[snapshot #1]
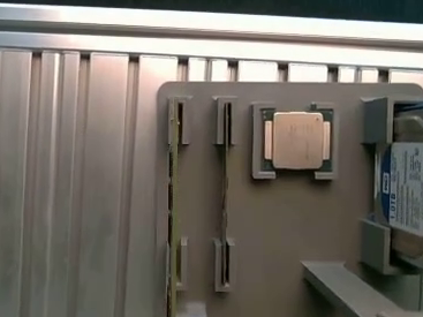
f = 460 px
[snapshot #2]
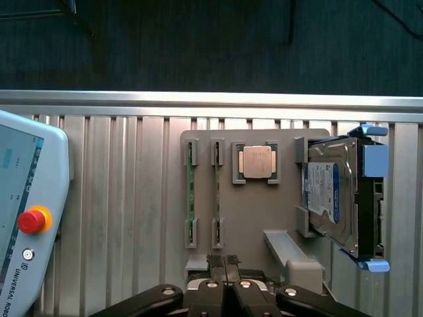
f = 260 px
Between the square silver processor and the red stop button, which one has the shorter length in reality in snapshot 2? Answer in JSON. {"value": "red stop button"}
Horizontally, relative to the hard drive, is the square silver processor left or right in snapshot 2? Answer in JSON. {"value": "left"}
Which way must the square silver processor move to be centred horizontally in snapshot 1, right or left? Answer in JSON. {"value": "left"}
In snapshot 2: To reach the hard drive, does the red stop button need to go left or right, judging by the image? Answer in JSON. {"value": "right"}
